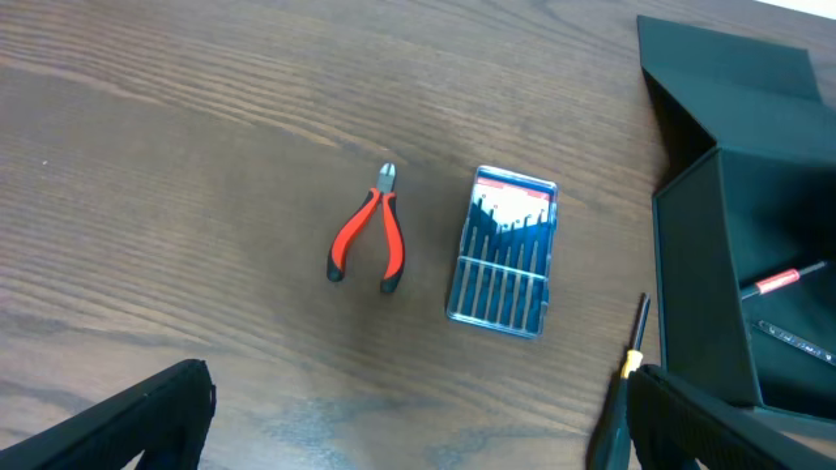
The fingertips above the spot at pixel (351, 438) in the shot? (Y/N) Y
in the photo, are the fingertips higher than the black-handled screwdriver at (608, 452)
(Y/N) Y
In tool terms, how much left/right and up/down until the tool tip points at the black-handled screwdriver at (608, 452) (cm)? Right by 12.7 centimeters, down by 18.5 centimeters
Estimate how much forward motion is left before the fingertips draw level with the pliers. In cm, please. About 25.1 centimeters
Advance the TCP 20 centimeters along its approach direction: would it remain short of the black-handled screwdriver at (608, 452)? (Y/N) N
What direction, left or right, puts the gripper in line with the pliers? Left
